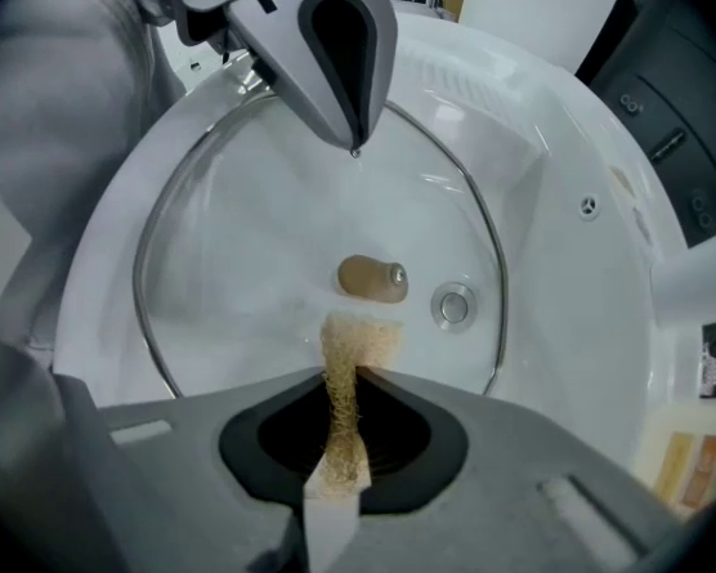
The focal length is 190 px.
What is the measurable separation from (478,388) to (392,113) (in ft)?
1.082

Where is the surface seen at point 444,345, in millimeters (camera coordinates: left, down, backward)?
(-99, 68, -210)

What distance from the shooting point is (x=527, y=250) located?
0.191 m

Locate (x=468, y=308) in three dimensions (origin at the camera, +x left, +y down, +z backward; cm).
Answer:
(-13.2, 2.8, -21.8)

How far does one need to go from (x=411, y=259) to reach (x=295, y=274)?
0.138m

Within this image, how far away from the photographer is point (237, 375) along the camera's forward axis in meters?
0.181

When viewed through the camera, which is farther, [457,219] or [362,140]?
[457,219]

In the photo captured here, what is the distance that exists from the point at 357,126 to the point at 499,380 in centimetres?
27.2

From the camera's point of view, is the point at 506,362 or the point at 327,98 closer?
the point at 327,98

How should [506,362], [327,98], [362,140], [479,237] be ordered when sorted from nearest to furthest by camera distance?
[327,98]
[362,140]
[506,362]
[479,237]

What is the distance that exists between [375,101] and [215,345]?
26.9cm

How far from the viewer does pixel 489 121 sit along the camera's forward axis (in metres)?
0.154

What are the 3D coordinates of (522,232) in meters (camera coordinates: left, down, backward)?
(-0.208, -0.064, -0.199)

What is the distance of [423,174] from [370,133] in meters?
0.152

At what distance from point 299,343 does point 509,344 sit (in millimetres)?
236

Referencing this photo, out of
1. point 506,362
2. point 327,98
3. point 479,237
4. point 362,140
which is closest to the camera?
point 327,98

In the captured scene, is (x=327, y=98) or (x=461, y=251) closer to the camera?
(x=327, y=98)

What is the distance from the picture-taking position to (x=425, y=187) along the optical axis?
23.2cm

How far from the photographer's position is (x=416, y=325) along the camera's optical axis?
0.217 meters

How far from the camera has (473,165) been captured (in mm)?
203

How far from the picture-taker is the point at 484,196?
229 millimetres

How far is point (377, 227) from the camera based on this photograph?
22.9cm

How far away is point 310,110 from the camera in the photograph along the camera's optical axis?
7.7cm
